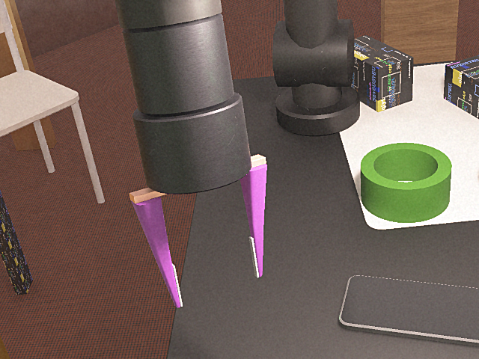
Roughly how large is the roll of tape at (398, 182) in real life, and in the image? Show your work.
Actual size ~ 10.3 cm
Opposite edges: (361, 182), (450, 182)
Size in the image = 450 - 361 = 89 px
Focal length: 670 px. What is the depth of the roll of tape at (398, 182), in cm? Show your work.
Distance = focal length * actual size / size in the image = 670 * 10.3 / 89 = 77.5 cm
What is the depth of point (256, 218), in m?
0.557
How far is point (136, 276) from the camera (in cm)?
221.1
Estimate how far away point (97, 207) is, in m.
2.587
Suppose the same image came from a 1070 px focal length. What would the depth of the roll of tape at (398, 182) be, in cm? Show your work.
Distance = focal length * actual size / size in the image = 1070 * 10.3 / 89 = 123.8 cm
